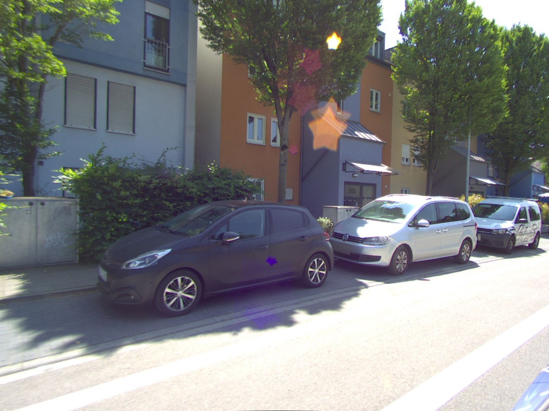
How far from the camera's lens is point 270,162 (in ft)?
50.0

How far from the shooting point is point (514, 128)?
73.7 ft

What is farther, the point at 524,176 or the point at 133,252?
the point at 524,176

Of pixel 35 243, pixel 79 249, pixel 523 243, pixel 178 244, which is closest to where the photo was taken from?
pixel 178 244

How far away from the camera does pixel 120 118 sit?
11.0 m

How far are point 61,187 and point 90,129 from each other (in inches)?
159

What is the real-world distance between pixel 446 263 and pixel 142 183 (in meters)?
7.65

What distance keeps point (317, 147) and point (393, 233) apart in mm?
8805

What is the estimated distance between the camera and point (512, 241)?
11112 mm

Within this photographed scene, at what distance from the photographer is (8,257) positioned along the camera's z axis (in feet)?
20.4

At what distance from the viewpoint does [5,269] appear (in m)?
6.19

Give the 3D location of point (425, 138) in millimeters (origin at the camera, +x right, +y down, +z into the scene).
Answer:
(8361, -3575, 18690)

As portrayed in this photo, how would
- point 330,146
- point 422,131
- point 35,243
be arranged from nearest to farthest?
point 35,243 < point 330,146 < point 422,131

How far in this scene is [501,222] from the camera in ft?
36.8

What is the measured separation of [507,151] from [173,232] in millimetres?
27032

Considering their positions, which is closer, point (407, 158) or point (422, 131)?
point (422, 131)

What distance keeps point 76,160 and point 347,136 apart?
33.0ft

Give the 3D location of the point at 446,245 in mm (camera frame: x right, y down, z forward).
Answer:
(4207, 950, 8279)

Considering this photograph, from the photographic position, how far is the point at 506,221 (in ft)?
36.9

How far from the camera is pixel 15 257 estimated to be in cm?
627

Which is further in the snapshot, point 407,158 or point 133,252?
point 407,158

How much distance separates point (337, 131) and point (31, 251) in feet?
37.1

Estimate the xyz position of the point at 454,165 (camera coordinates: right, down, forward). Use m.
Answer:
(11.44, -2.42, 21.45)
